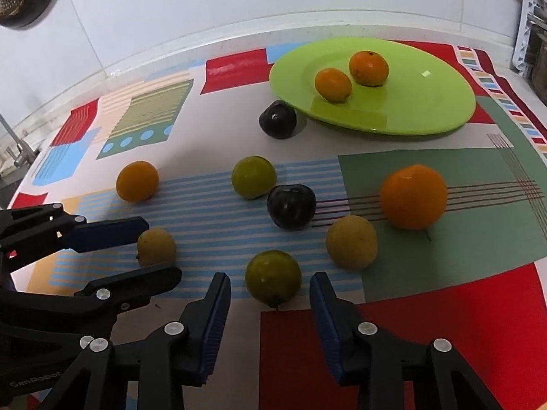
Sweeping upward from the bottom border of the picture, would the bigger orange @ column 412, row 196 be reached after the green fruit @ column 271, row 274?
yes
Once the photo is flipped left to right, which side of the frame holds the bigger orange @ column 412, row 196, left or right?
left
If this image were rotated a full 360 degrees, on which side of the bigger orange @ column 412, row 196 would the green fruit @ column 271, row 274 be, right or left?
left
